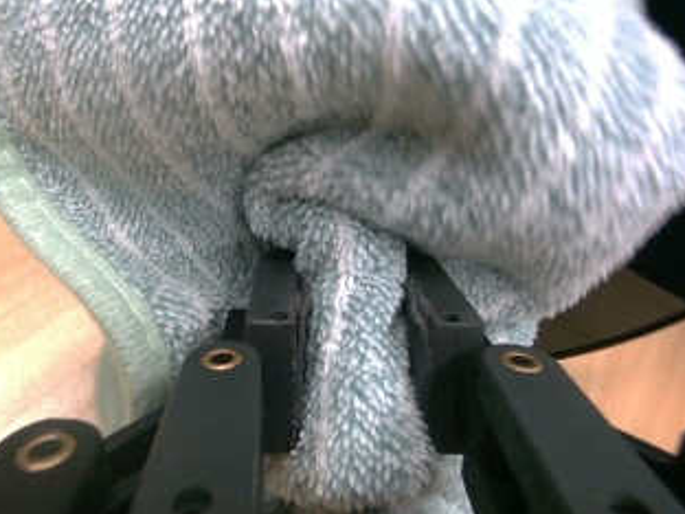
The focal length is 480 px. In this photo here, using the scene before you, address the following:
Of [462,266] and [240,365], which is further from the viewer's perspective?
[462,266]

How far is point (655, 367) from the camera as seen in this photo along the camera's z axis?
19.6 centimetres

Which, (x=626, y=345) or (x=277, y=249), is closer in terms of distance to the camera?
(x=277, y=249)

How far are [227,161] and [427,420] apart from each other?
5.8 centimetres

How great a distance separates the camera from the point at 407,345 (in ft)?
0.28

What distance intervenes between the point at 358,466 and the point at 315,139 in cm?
6.1

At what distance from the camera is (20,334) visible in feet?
0.43

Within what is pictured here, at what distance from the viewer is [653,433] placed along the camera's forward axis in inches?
7.00

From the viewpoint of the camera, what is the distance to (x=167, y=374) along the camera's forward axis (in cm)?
9.1

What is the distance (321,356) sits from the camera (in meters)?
0.08

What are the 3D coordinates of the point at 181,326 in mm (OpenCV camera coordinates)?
(-32, 14, 93)

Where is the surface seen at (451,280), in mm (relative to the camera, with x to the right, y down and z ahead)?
(19, 4, 89)

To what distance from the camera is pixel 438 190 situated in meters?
0.08

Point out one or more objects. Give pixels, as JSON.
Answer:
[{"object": "cloth", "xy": [380, 104]}]

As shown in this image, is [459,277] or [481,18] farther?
[459,277]

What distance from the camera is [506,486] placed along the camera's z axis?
0.07 m

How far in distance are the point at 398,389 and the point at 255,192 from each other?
0.147ft

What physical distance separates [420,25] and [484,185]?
0.03m
